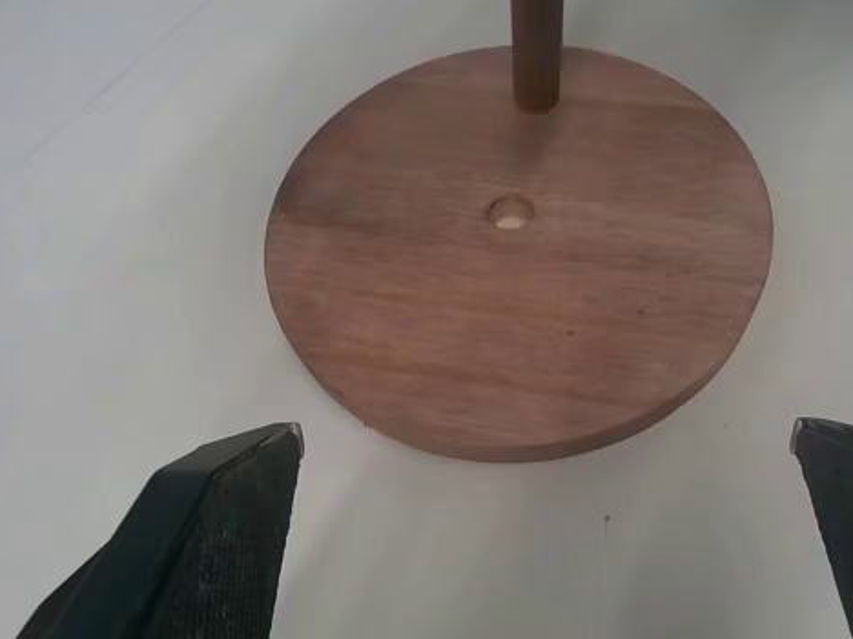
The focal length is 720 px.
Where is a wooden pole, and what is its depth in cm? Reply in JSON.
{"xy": [536, 8], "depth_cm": 18.9}
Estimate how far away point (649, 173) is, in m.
0.20
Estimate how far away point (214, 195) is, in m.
0.23
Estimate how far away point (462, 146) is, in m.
0.21
